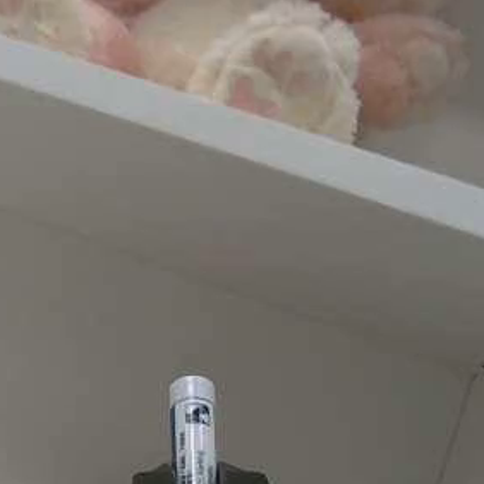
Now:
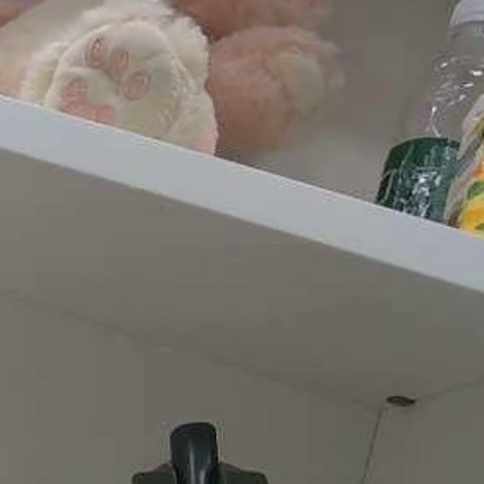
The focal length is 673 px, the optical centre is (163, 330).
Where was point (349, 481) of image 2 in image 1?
[440, 438]
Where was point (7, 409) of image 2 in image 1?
[130, 357]
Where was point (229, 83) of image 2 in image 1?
[358, 69]
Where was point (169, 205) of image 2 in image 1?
[326, 191]
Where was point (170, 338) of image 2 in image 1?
[282, 300]
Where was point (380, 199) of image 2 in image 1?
out of view
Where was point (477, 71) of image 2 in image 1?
out of view
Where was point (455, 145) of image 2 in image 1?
out of view
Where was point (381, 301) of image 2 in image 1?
out of view
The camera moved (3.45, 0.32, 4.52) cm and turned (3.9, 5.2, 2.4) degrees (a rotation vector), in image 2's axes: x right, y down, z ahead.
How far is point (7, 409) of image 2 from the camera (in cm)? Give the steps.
Match in image 1: (130, 357)
Lens distortion: small
Without the rotation = (130, 357) rotated by (-3.9, -5.2, -2.4) degrees = (70, 406)
Parallax in x = 70 − 7 = 63 px
Pixels from centre = 70 − 163 = -93 px
Depth = (focal length × move right − pixels from centre × move ahead) / parallax = (673 × 3.45 − (-93) × 4.52) / 63 = (2321.85 − (-420.36)) / 63 = 2742.21 / 63 = 43.5 cm
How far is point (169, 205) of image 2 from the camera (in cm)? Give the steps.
Match in image 1: (326, 191)
Lens distortion: small
Without the rotation = (326, 191) rotated by (-3.9, -5.2, -2.4) degrees = (256, 235)
Parallax in x = 256 − 169 = 87 px
Pixels from centre = 256 − 163 = 93 px
Depth = (focal length × move right − pixels from centre × move ahead) / parallax = (673 × 3.45 − 93 × 4.52) / 87 = (2321.85 − 420.36) / 87 = 1901.49 / 87 = 21.9 cm
